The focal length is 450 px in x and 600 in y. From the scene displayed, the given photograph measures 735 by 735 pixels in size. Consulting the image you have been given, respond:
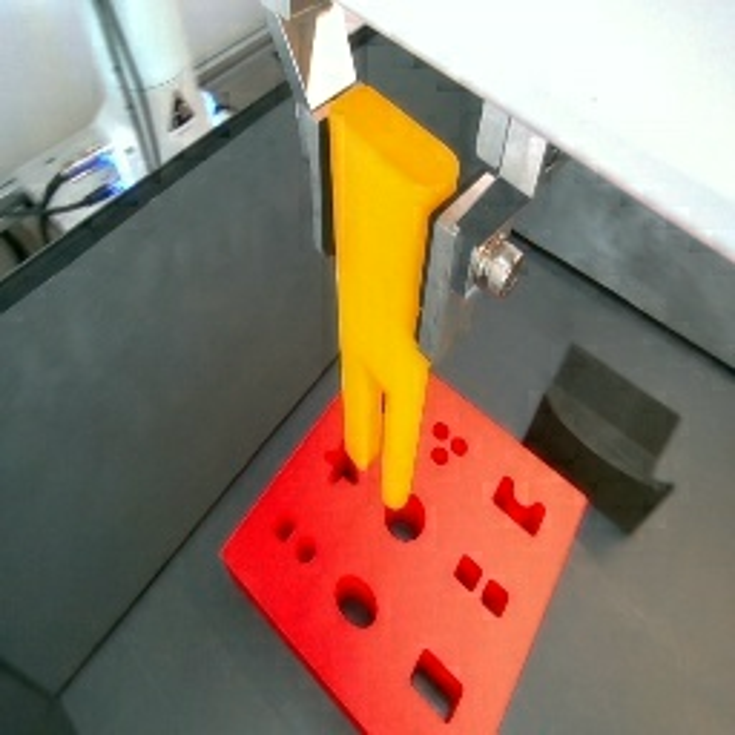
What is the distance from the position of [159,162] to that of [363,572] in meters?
0.449

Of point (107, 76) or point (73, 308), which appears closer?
point (73, 308)

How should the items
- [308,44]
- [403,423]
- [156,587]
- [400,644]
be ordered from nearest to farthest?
[308,44] < [403,423] < [400,644] < [156,587]

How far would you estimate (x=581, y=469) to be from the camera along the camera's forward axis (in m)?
0.435

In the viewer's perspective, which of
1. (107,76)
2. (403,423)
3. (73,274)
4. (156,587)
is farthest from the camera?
(107,76)

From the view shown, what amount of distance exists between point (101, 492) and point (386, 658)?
0.260 metres

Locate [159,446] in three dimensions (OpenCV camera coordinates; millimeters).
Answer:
(-183, 52, 411)

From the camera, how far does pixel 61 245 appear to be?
0.377 m

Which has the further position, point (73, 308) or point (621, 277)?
point (621, 277)

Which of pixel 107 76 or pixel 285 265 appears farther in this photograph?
pixel 107 76

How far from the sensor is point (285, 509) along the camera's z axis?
39.2 centimetres

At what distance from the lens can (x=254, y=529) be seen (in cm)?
38.4

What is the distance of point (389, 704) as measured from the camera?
322 millimetres

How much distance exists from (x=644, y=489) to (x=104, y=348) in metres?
0.480

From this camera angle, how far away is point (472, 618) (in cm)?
35.0

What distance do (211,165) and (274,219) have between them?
0.074 meters

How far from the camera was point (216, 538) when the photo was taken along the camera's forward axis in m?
0.430

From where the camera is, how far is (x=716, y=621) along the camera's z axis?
39.7cm

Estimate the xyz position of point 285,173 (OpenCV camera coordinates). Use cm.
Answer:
(-7.9, -16.0, 48.5)

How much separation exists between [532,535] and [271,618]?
22.3 cm

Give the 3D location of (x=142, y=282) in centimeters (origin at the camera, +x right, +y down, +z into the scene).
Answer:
(-19.5, -5.9, 40.1)

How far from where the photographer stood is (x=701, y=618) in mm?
398

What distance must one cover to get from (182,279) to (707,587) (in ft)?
1.748
